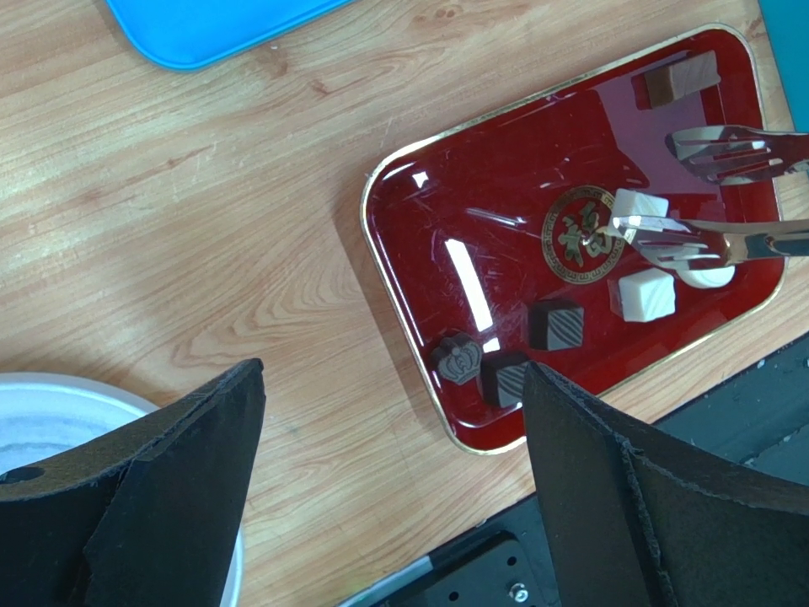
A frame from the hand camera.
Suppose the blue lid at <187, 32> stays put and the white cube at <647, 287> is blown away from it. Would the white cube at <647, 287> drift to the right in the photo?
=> yes
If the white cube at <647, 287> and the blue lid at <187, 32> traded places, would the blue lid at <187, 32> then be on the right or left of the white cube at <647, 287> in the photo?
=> right
